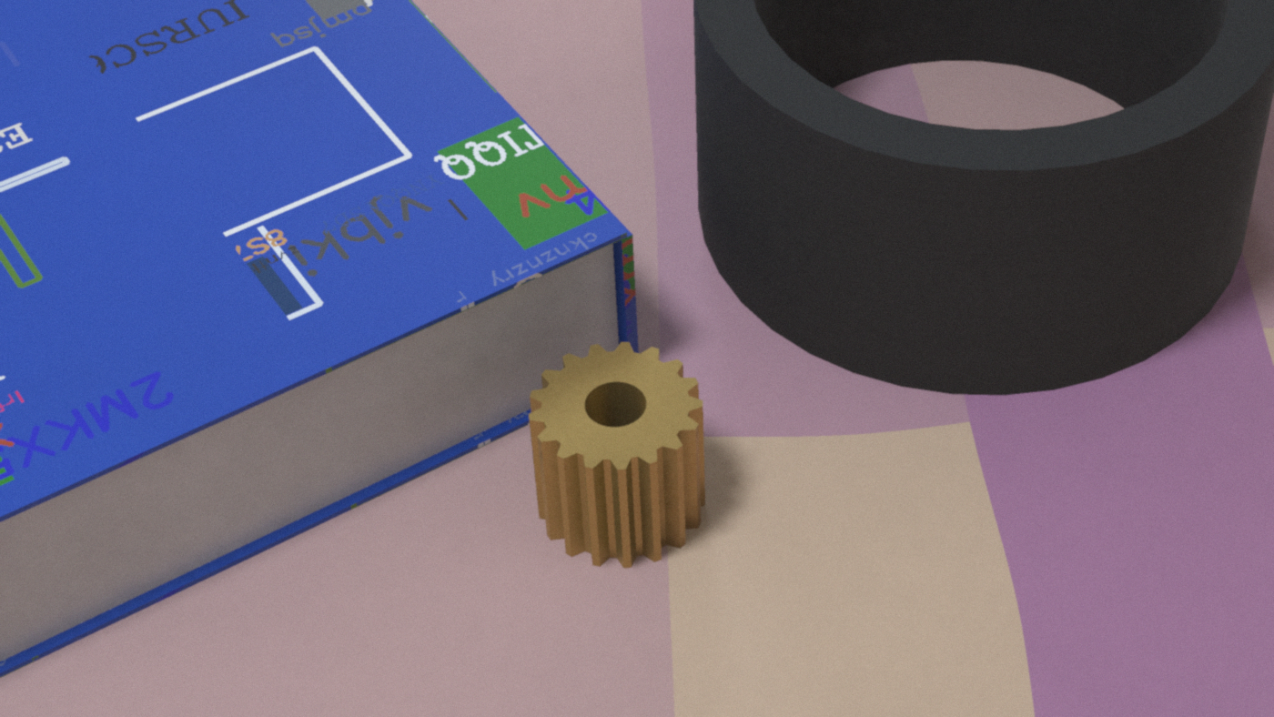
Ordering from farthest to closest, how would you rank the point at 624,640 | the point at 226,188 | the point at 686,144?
the point at 686,144, the point at 226,188, the point at 624,640

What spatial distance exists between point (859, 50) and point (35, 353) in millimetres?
163

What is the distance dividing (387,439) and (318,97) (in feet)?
0.202

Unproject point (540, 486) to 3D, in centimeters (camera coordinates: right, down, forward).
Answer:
(-1.5, 1.9, 36.5)

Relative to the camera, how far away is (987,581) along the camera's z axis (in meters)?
0.359

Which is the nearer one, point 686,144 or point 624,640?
point 624,640

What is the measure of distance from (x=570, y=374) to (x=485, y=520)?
28mm

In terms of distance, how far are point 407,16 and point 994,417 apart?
120mm

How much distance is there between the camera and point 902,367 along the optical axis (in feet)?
1.262

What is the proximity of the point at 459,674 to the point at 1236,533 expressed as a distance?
0.119 metres

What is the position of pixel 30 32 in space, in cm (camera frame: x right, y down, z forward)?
(-10.3, -5.6, 40.9)

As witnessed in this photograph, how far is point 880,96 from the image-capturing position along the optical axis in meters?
0.438

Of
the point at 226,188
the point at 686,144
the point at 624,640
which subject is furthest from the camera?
the point at 686,144

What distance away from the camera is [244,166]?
1.257 feet

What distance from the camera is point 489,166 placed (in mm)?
381

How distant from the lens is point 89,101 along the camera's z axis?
1.299ft

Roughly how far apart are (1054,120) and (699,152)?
0.071m

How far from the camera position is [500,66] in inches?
17.66

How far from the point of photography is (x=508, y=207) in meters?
0.374

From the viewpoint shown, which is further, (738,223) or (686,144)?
(686,144)

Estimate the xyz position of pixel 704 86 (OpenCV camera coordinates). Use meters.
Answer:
(0.011, -0.044, 0.386)

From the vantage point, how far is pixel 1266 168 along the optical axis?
0.421 m

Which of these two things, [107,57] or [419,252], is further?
[107,57]
